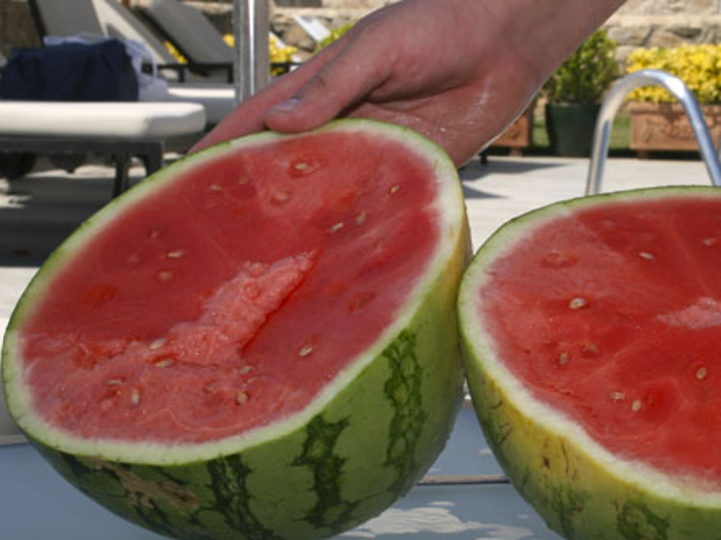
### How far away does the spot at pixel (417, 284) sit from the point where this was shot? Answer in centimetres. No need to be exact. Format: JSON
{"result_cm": 100}

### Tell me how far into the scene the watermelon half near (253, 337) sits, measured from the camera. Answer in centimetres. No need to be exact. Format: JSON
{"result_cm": 104}

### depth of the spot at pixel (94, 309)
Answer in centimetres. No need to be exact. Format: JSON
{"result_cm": 107}

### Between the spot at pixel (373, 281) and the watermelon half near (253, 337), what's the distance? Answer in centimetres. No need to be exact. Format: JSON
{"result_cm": 7}

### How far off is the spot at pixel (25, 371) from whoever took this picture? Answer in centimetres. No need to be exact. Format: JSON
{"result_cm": 104}

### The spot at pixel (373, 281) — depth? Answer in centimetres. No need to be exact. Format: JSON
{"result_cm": 102}

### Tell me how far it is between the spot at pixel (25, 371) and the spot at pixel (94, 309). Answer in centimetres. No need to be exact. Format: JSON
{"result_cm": 5}

